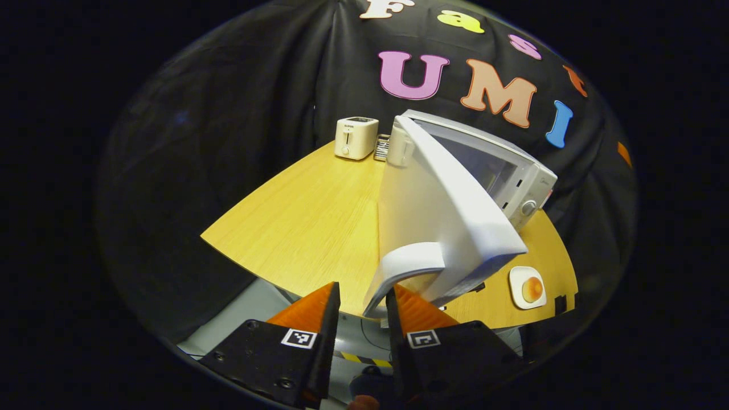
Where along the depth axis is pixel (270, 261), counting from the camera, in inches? 11.2 in.
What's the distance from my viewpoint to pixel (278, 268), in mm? 277 mm.
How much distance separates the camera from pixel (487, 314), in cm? 22.2 cm.
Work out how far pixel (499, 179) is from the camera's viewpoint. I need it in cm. 35.8 cm.
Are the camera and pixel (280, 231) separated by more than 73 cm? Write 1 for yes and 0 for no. 0
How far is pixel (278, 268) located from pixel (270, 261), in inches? 0.9 in.
